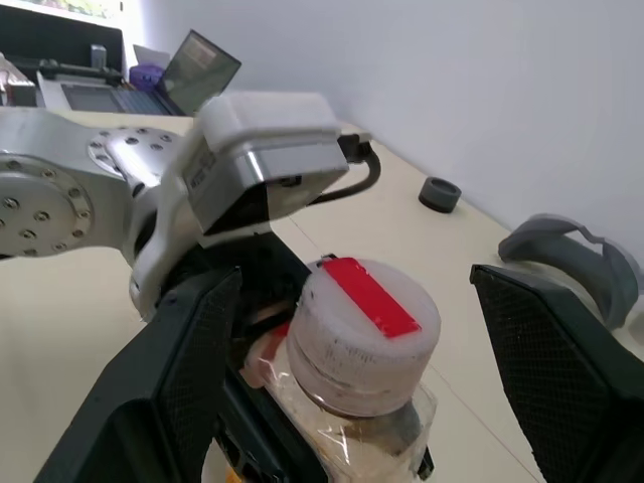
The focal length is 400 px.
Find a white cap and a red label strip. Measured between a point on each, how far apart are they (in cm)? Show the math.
White cap: at (365, 326), depth ≈ 9.7 cm
Red label strip: at (372, 299), depth ≈ 10.4 cm
Gap in the image plane ≈ 0.6 cm
Depth gap = 10.4 − 9.7 = 0.7 cm
Total distance = √(gap in the image plane² + depth gap²) = √(0.6² + 0.7²) = 0.9 cm
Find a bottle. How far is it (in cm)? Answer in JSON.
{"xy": [343, 372], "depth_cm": 9.7}
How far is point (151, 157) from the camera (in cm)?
18.3
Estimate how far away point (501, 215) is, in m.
0.664
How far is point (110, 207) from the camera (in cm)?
18.7
